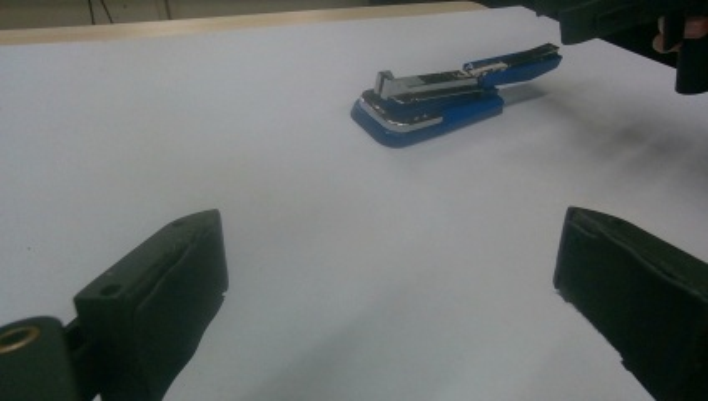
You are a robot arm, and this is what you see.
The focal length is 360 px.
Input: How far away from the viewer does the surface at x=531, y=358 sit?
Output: Around 15.9cm
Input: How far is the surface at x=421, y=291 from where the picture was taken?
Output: Around 17.5cm
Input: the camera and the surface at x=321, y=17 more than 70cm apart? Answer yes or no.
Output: No
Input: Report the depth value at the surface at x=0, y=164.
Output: Around 19.6cm
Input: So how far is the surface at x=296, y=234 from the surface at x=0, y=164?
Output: Around 16.6cm
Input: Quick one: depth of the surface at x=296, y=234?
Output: Around 19.0cm
